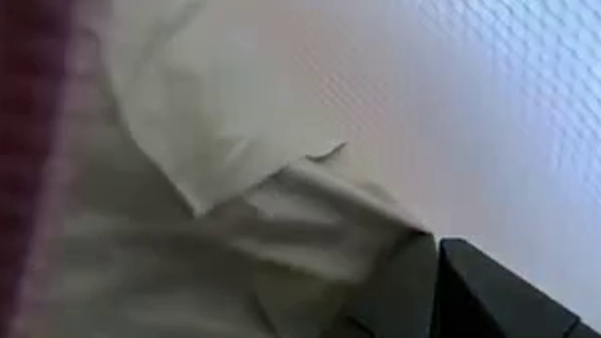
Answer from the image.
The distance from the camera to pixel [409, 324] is 7.1 cm.
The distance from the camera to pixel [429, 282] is 8.3 cm.
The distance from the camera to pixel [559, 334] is 6.8 cm.
